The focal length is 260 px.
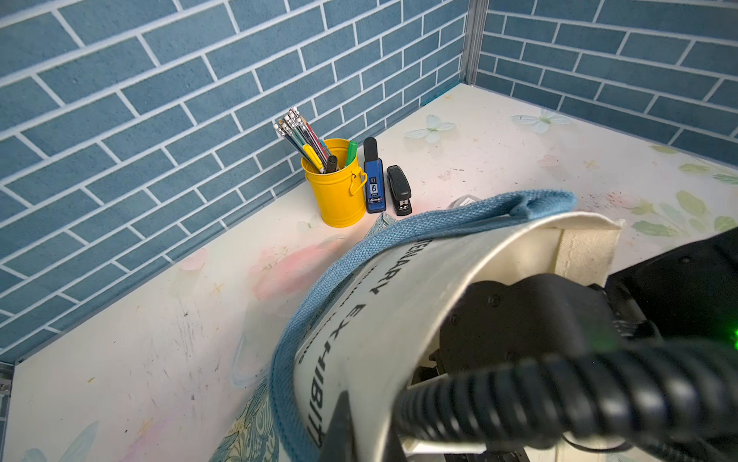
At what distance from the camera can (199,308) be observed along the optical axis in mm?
440

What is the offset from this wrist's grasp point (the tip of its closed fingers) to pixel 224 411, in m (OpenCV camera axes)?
(-0.180, 0.151, 0.245)

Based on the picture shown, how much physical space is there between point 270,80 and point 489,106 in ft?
1.768

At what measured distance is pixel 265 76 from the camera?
17.84 inches

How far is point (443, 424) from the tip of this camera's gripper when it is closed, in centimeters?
4.2

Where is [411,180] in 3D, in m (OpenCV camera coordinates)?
(0.104, -0.130, 0.536)

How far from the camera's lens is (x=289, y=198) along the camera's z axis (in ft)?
1.848

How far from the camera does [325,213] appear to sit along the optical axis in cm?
48.3

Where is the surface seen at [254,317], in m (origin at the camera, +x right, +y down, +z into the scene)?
(-0.170, 0.105, 0.413)

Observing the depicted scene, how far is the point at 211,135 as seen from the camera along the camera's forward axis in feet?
1.489

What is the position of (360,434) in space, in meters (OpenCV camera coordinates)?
(0.000, 0.048, 0.071)

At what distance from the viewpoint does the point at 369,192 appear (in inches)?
19.12

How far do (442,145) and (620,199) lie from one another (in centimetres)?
33.0

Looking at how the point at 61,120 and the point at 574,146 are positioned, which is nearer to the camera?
the point at 61,120

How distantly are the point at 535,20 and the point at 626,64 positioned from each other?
0.662ft

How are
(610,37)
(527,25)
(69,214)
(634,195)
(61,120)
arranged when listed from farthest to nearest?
(527,25)
(610,37)
(634,195)
(69,214)
(61,120)

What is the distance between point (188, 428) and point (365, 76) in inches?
26.04

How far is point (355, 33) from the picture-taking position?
50.5cm

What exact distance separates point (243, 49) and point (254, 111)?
0.088 metres

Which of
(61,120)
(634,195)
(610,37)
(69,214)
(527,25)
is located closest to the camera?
(61,120)

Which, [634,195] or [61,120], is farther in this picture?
[634,195]

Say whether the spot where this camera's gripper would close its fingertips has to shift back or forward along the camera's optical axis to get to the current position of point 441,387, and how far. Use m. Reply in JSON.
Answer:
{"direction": "back", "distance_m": 0.032}

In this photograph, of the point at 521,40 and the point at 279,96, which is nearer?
the point at 279,96

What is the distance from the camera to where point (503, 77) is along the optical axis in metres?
0.684

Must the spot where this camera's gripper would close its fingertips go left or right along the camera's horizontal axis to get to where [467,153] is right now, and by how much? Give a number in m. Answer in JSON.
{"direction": "right", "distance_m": 0.234}

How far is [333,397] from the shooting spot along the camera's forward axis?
95mm

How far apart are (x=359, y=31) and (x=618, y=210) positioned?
55.5 centimetres
